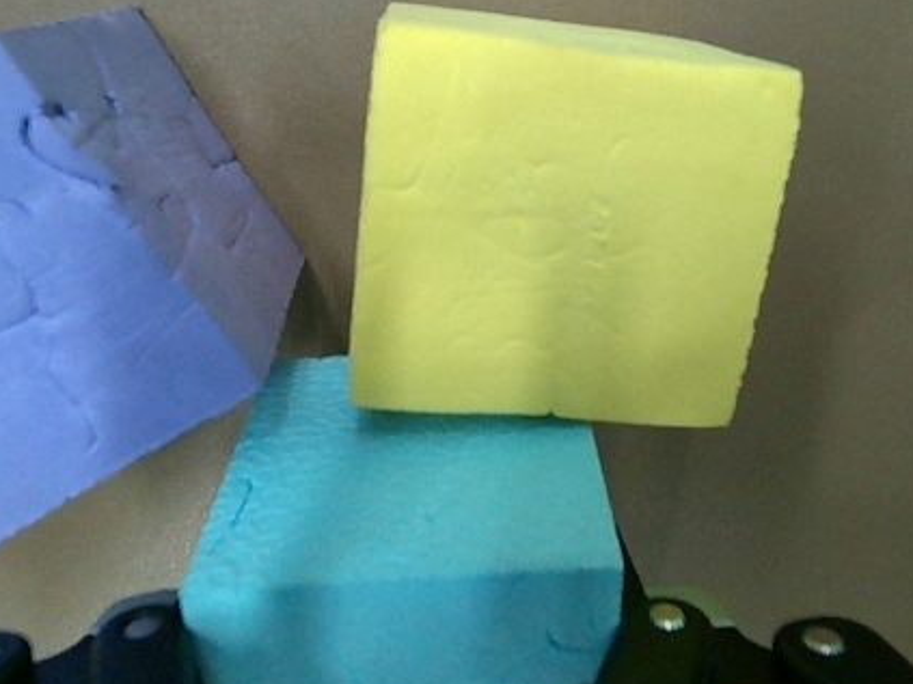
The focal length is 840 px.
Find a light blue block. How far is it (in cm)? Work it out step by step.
Position in the image: (402, 583)
Opposite edges: (197, 552), (618, 552)
Span in the image = 618 − 197 = 421 px
Actual span ≈ 5.7 cm
Distance from the camera = focal length × actual span ÷ span in the image = 840 × 5.7 ÷ 421 = 11.4 cm
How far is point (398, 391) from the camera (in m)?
0.130
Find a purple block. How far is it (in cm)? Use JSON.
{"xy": [42, 270], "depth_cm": 11.8}
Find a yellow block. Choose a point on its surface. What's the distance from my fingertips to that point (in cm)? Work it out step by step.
Where the fingertips would meet: at (427, 536), depth ≈ 16.4 cm
Yellow block: at (575, 184), depth ≈ 12.2 cm
Forward = object depth − fingertip depth = 12.2 − 16.4 = -4.2 cm
Right of the fingertips ≈ 2.4 cm
Down from the fingertips ≈ -6.7 cm
Distance = √(forward² + right² + down²) = √((-4.2)² + 2.4² + (-6.7)²) = 8.3 cm
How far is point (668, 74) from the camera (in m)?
0.118
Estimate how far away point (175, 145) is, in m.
0.145
